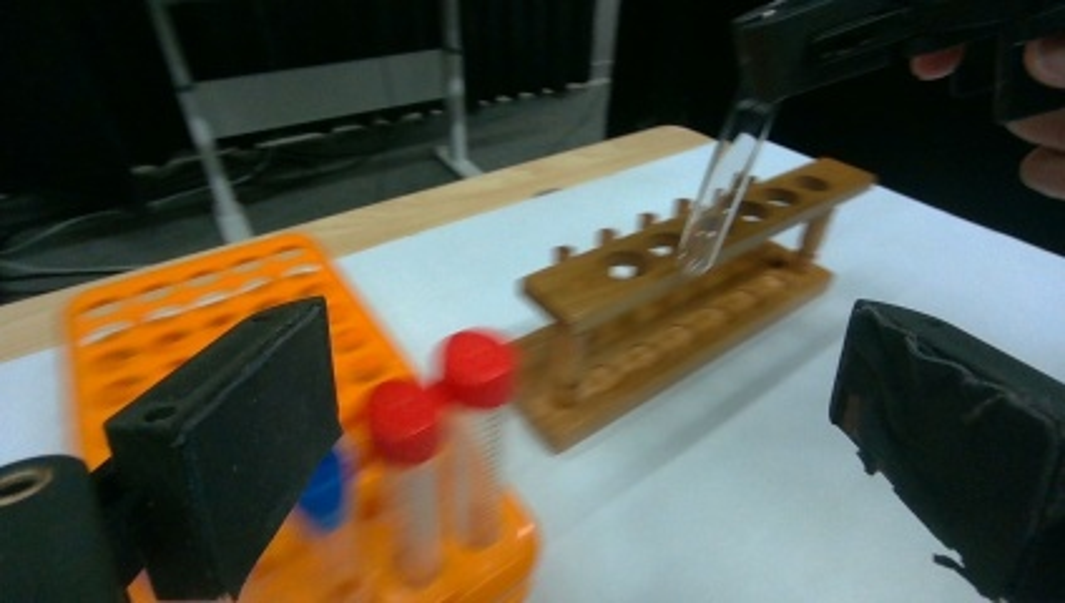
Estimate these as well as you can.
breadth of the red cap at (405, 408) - 1.6 cm
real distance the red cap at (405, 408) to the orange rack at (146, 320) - 20.8 cm
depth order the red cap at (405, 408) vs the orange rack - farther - the orange rack
